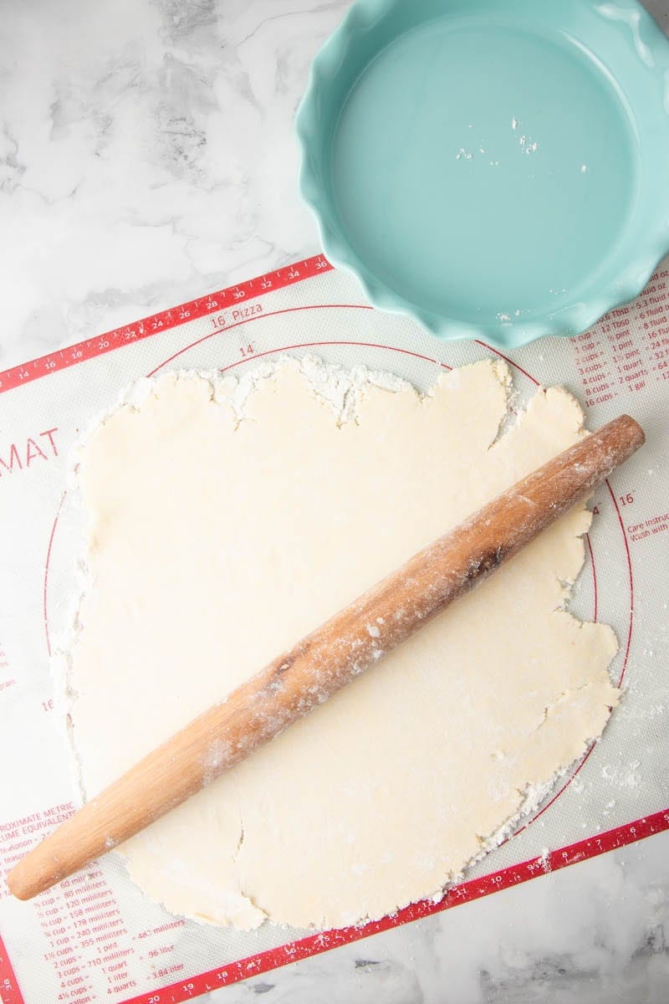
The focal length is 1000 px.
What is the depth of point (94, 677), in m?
0.703
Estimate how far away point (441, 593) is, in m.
0.642
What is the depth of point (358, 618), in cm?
65.0
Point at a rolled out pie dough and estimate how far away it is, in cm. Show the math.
Pixel: (278, 569)
Edge pixels: (294, 365), (358, 919)
Size in pixels = √((358 − 294)² + (919 − 365)²) = 558 px
Real size ≈ 38.7 cm
Depth = focal length × real size ÷ size in pixels = 1000 × 38.7 ÷ 558 = 69.4 cm
